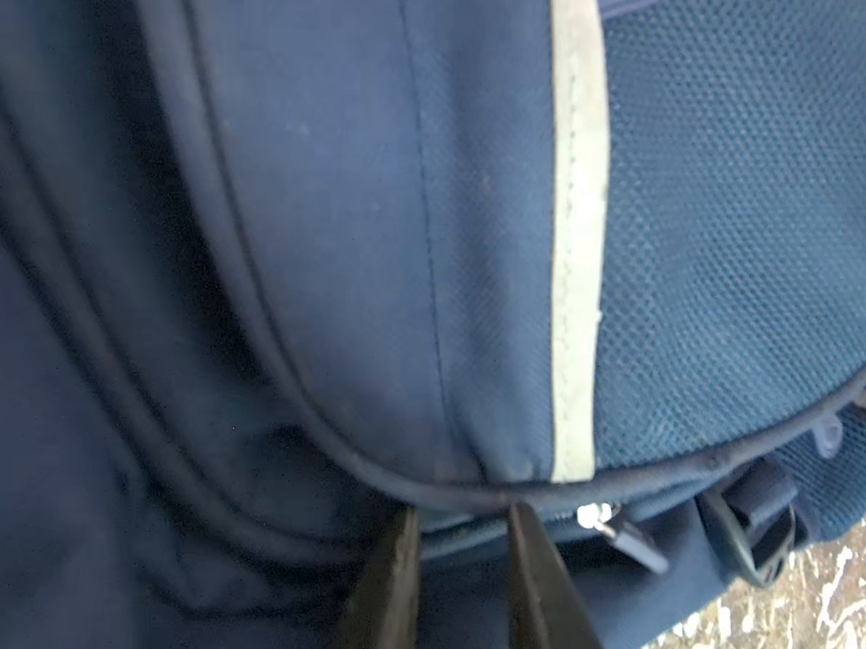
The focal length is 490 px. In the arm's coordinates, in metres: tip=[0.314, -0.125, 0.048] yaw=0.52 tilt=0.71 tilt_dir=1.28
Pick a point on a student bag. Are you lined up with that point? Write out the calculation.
Student bag: pixel (307, 158)
Where the gripper would land, going straight down: (449, 530)
Offset right in the image ≈ -0.031 m
Offset up in the image ≈ 0.063 m
Image right, in the arm's axes = (cos(yaw), sin(yaw)) = (cos(0.52), sin(0.52)) = (0.868, 0.497)
Image up, in the arm's axes = (-sin(yaw), cos(yaw)) = (-0.497, 0.868)
Move = offset right × image right + offset up × image up = -0.031 × (0.868, 0.497) + 0.063 × (-0.497, 0.868) = (-0.058, 0.039) m
Goal = tip + move = (0.314, -0.125) + (-0.058, 0.039) = (0.256, -0.086) m
Distance to move = √((-0.058)² + 0.039²) = 0.070 m
Lined up (within 0.02 m)? 0.070 ≥ 0.02, so no
